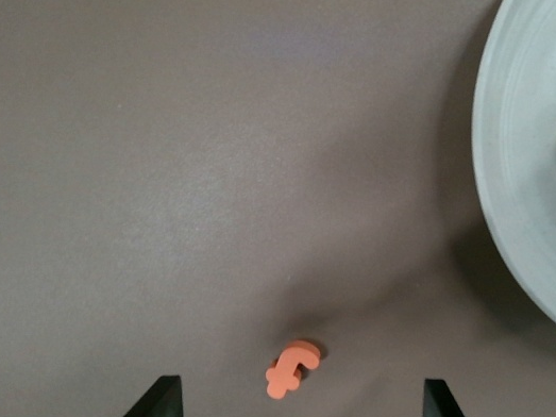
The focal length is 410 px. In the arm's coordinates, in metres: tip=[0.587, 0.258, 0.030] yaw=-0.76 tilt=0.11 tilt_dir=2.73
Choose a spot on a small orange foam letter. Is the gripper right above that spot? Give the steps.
Small orange foam letter: at (284, 377)
Going straight down, the gripper lands at: (316, 356)
Offset right in the picture: about -0.016 m
Offset up in the picture: about -0.011 m
Picture right, in the arm's axes = (cos(yaw), sin(yaw)) = (cos(-0.76), sin(-0.76)) = (0.725, -0.689)
Picture up, in the arm's axes = (-sin(yaw), cos(yaw)) = (0.689, 0.725)
Move = offset right * picture right + offset up * picture up = -0.016 * (0.725, -0.689) + (-0.011) * (0.689, 0.725) = (-0.019, 0.003) m
New position = tip + move = (0.587, 0.258) + (-0.019, 0.003) = (0.568, 0.261) m
Distance to move = sqrt((-0.019)^2 + 0.003^2) = 0.019 m
Lined up (within 0.02 m)? 0.019 < 0.02, so yes
